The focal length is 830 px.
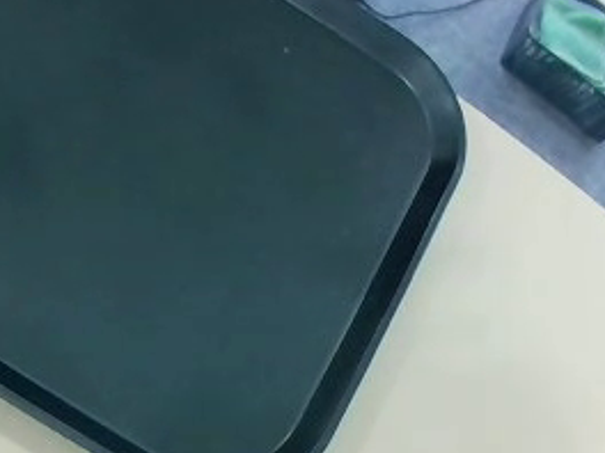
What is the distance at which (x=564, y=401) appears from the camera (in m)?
0.424

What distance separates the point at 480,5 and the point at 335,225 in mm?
1380

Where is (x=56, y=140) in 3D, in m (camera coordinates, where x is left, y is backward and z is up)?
(0.112, -0.369, 0.041)

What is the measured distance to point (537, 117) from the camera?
1618mm

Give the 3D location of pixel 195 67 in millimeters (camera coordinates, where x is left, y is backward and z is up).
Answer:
(51, -404, 79)

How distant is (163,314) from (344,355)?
8.7cm

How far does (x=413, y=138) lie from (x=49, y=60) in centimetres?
18.9

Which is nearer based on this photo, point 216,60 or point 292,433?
point 292,433

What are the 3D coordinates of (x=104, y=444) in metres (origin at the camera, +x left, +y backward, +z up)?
(0.081, -0.327, -0.090)

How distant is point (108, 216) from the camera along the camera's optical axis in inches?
14.43

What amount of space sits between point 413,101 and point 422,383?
14.9 cm

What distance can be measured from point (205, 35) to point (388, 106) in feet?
0.334

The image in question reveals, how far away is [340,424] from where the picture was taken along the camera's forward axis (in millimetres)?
377

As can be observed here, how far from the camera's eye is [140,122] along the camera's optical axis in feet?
1.264

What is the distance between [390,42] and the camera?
44.1cm

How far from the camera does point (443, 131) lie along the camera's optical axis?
436mm

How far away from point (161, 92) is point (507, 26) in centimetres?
140.9

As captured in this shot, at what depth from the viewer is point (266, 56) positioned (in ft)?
1.375

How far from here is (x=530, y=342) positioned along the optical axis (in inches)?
16.80
